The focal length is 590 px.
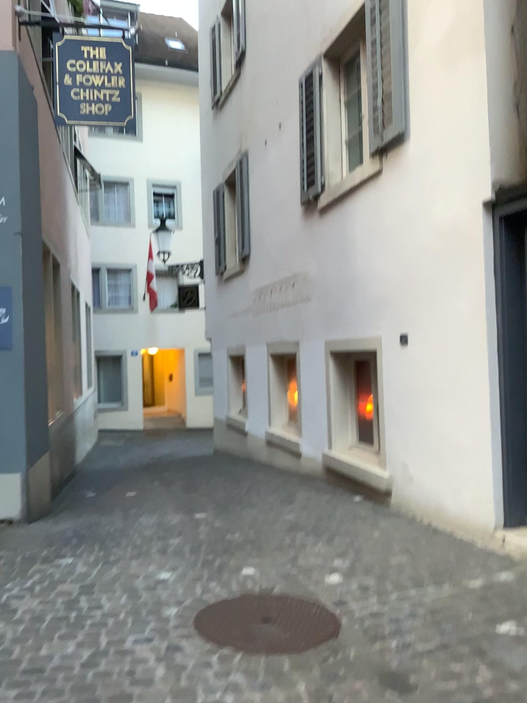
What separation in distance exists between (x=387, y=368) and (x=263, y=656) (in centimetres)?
289

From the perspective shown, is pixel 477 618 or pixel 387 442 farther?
pixel 387 442

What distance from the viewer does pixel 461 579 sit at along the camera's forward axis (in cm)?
322

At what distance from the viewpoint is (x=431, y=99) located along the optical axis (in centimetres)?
418

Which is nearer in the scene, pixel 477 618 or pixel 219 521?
pixel 477 618

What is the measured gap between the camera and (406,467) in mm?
4633

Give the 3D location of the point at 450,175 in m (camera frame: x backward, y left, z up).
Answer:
(-3.99, -1.28, 1.14)

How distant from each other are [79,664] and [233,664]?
621 mm

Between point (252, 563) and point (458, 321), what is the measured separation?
208 centimetres

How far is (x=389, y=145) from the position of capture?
4.77m

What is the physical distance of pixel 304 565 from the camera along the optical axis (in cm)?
364

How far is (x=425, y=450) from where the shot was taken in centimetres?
435

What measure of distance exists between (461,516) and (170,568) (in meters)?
1.94

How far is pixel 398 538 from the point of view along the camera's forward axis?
4035mm

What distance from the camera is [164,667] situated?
234 centimetres

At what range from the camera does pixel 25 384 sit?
4.70 m

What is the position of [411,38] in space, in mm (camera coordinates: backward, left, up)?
(-4426, -1127, 2302)

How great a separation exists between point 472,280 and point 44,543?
3.36 metres

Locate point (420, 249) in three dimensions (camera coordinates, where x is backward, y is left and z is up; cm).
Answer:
(-436, -117, 70)

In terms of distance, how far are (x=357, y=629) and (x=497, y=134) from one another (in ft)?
9.89
